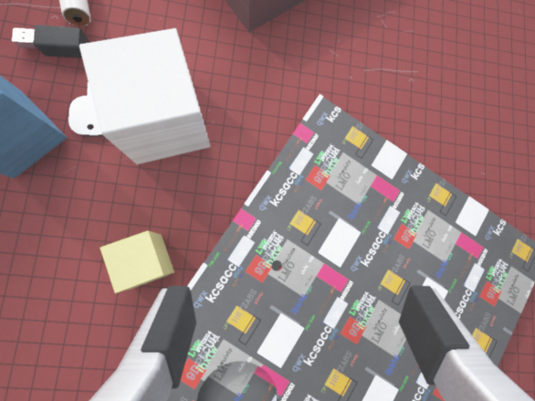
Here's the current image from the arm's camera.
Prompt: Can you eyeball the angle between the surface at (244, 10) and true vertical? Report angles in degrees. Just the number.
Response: 0

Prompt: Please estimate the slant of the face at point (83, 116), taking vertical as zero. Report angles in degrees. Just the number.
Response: 90

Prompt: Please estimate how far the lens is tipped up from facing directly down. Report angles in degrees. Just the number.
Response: 12

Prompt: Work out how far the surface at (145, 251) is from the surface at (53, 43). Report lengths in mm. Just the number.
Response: 134

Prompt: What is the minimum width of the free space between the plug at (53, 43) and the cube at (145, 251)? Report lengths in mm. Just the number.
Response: 118

